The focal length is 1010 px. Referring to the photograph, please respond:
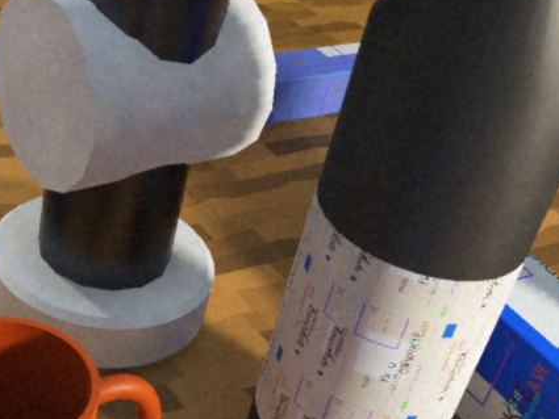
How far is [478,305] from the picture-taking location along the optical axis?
395 mm

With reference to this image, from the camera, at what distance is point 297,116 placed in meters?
0.81

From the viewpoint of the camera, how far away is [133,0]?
431 mm

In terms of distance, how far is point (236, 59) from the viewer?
0.48 m

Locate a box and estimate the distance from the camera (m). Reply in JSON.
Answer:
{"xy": [558, 384], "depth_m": 0.497}

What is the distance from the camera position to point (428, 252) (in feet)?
1.23

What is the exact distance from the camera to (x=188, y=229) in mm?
584

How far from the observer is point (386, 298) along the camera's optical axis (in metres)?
0.39

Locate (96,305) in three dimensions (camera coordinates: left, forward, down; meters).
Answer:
(0.093, 0.508, 0.049)

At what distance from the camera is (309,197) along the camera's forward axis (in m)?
0.71

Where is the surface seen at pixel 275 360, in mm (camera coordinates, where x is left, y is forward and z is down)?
(2, 445, 67)
